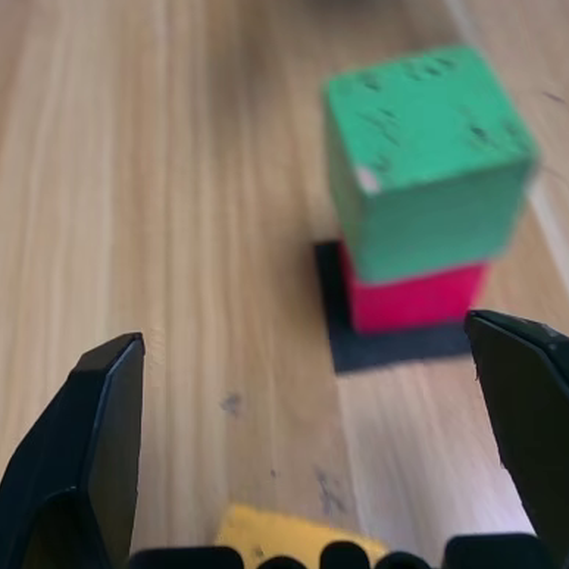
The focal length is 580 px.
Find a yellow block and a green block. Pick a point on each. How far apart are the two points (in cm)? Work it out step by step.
Yellow block: at (259, 535), depth ≈ 13.5 cm
Green block: at (432, 155), depth ≈ 13.2 cm
Offset across the image ≈ 9.6 cm
Depth offset = 13.5 - 13.2 = 0.3 cm
Distance = √(offset across the image² + depth offset²) = √(9.6² + 0.3²) = 9.6 cm
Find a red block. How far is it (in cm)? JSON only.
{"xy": [438, 297], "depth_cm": 18.2}
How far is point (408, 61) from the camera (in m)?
0.148
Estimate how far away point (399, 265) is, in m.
0.156
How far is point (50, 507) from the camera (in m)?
0.076
